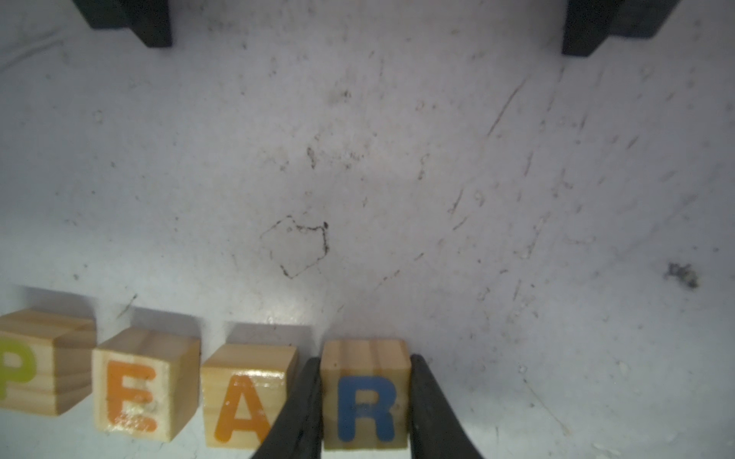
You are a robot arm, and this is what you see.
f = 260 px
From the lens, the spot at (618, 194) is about 88 mm away.
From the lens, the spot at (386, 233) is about 94 mm away.
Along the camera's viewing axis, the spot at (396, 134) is 89 mm out.
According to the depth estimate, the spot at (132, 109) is 93 mm from the camera.
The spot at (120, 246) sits 99 mm from the camera.
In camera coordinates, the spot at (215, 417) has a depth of 90 mm.
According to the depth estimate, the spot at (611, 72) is 84 mm from the camera.
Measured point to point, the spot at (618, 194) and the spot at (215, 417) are 157 mm apart.
